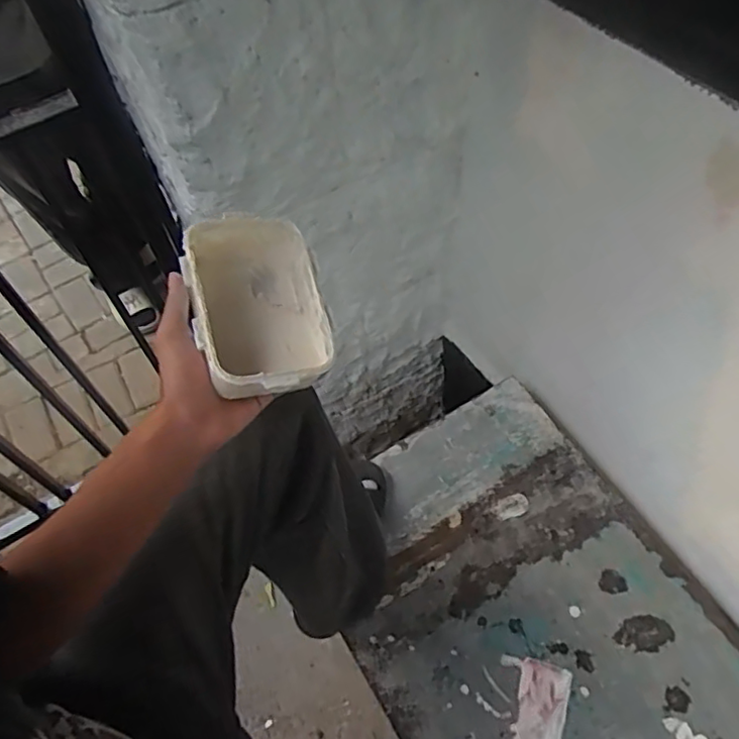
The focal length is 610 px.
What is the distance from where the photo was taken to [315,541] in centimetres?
67.3

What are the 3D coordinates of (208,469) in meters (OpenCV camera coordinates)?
(-0.141, 0.088, 0.538)

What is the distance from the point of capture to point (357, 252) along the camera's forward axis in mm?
1044

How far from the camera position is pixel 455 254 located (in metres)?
1.184

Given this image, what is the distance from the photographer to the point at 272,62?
2.338 feet

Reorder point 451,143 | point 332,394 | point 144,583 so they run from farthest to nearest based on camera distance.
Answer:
point 332,394, point 451,143, point 144,583

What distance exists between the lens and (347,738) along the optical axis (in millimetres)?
1327

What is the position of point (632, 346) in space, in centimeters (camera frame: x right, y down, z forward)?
(41.0, -3.5, 95.7)

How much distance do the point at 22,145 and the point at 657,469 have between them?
5.052 ft

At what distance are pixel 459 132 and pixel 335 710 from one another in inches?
47.57

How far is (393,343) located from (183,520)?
83.1 centimetres

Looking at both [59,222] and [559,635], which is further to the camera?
[59,222]

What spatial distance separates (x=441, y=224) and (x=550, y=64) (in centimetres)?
34.8

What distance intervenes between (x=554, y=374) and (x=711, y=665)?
0.504 m

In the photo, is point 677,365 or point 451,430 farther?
point 451,430

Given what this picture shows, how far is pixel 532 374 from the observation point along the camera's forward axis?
1.154 meters

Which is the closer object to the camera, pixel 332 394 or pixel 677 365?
pixel 677 365

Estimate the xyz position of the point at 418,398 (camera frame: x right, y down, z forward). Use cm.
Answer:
(12.4, 7.3, 155.5)

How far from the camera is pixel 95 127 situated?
1.470 meters

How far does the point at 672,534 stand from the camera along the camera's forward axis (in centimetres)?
96.5

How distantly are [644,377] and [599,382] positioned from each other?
0.327 ft

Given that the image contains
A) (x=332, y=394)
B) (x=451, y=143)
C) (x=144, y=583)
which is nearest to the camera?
(x=144, y=583)

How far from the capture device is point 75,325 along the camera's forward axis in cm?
200.1
